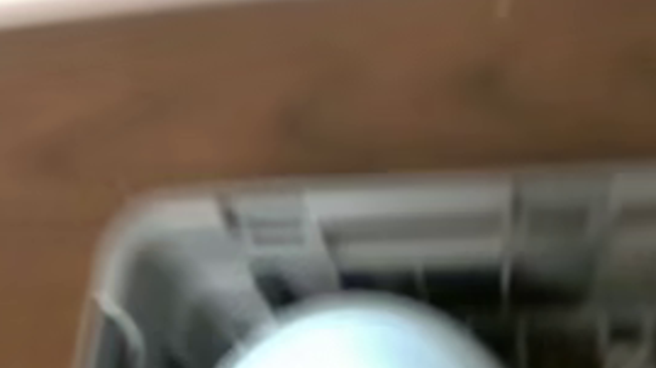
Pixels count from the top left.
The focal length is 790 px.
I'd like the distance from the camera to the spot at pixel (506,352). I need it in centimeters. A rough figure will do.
31 centimeters
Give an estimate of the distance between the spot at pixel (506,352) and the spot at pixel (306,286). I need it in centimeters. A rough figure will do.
8 centimeters
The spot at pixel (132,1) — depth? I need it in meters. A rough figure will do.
0.47 meters
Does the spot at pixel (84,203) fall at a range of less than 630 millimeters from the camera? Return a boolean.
true
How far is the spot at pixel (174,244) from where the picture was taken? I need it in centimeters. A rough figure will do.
27 centimeters
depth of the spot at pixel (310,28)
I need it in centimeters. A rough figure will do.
44 centimeters
